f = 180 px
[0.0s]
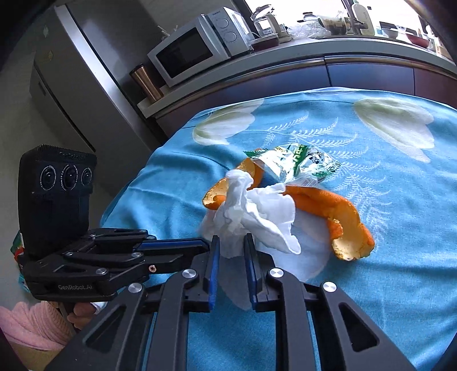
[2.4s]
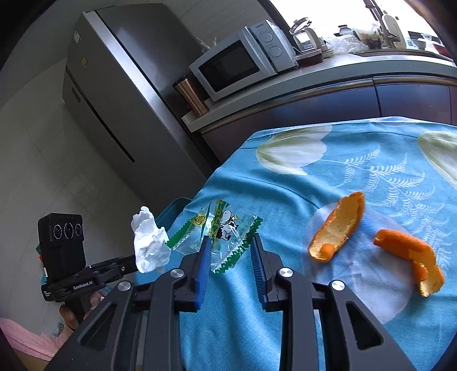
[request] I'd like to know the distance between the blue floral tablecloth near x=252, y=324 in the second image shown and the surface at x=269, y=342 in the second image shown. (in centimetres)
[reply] 2.6
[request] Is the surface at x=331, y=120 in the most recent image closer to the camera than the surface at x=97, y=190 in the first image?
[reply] yes
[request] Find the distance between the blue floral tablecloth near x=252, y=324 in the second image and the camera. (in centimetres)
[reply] 13.0
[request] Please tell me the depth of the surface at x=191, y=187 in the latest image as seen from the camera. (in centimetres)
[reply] 93.7
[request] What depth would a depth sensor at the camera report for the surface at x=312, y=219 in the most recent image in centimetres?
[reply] 18.2
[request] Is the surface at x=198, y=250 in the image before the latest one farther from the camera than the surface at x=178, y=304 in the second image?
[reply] yes
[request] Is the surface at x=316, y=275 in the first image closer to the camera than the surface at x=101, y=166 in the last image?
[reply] yes
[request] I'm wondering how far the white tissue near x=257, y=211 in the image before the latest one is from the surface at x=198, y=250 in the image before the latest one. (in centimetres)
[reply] 4.9
